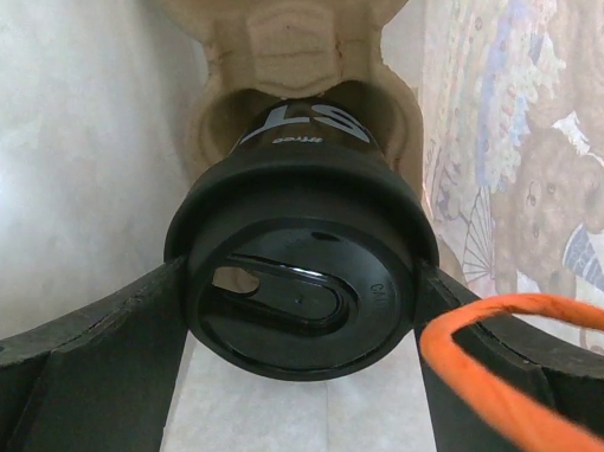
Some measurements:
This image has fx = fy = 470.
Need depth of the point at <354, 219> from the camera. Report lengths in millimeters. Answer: About 122 mm.
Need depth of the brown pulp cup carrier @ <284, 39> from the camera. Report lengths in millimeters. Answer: About 176 mm.
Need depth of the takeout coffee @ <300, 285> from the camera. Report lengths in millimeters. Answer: About 137 mm.
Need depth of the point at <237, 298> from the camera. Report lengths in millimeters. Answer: About 144 mm.
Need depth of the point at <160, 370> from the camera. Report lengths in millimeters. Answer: About 121 mm.
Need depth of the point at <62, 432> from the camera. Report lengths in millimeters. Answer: About 76 mm.
